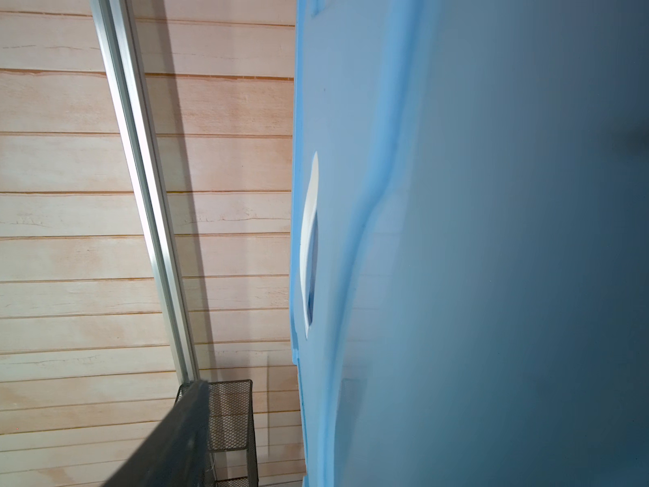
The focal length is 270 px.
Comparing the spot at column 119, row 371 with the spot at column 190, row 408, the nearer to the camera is the spot at column 190, row 408.
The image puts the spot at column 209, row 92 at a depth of 33 cm.
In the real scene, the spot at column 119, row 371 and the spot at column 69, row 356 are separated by 9 cm, point to point.
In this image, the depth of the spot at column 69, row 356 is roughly 46 cm.
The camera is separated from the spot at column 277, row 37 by 32 cm.
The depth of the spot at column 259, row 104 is 35 cm.
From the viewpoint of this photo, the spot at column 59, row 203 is 35 cm away.
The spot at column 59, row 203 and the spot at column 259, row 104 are 32 cm apart.
